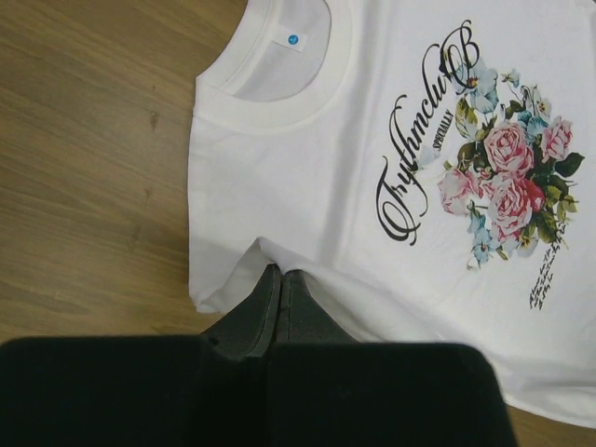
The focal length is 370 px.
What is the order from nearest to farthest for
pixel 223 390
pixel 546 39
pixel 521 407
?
pixel 223 390, pixel 546 39, pixel 521 407

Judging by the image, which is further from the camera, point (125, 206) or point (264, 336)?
point (125, 206)

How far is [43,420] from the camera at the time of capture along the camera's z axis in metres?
0.029

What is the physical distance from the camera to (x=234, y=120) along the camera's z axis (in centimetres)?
30.2

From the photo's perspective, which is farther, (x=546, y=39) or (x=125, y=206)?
(x=546, y=39)

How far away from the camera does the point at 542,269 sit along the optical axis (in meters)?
0.431

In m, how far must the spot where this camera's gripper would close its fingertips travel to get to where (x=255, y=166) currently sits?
0.180

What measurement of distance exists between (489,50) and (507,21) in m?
0.039

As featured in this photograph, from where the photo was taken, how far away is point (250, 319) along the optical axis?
89 millimetres

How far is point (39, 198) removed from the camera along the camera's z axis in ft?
0.870

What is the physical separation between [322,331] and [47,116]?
282 mm

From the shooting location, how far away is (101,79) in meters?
0.271

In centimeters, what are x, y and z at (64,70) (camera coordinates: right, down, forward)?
(-17.2, -11.5, 26.3)

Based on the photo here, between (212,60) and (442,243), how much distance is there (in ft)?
0.922

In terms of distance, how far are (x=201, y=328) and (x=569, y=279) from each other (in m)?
0.442

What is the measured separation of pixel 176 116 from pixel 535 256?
16.44 inches

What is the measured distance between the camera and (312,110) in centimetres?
32.3

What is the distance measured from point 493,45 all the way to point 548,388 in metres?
0.411

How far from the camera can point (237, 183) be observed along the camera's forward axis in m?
0.308

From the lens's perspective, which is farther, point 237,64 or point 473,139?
point 473,139

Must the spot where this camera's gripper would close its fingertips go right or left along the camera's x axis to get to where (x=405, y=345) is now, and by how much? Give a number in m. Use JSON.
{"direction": "right", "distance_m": 0.016}

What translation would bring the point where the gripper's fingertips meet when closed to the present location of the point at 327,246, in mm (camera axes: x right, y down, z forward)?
(31, -2, 190)

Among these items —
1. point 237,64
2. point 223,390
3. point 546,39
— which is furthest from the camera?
point 546,39

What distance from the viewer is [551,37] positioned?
40.7 centimetres

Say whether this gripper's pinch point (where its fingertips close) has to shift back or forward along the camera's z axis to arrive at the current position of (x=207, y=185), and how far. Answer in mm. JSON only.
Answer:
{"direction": "forward", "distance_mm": 152}

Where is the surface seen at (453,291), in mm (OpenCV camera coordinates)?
(165, 69, 391)

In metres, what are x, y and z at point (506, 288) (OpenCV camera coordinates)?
(0.236, 0.069, 0.415)
